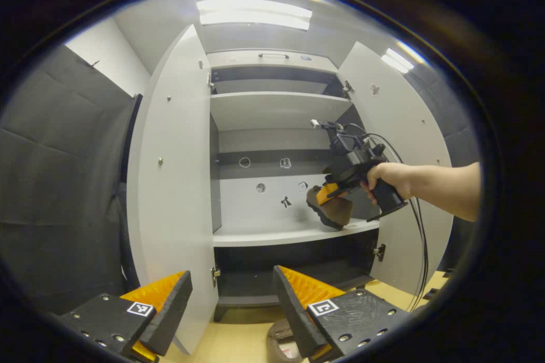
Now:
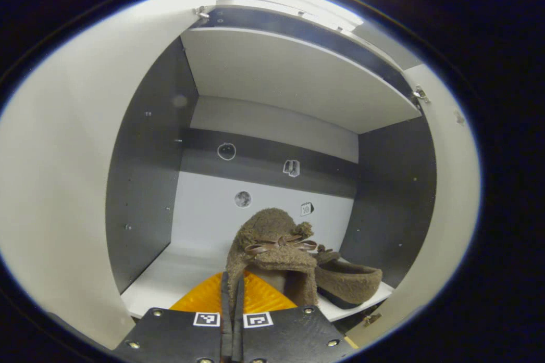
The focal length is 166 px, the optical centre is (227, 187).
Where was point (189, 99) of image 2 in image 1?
hidden
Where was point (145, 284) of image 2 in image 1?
hidden
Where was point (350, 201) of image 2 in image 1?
hidden
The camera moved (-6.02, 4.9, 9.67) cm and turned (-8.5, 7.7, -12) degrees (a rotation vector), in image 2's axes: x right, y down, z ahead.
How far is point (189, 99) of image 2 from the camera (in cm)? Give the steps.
Match in image 1: hidden, so can't triangulate
Depth ≈ 31.9 cm
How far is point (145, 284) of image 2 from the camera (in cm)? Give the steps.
Match in image 1: hidden, so can't triangulate
Depth ≈ 21.6 cm
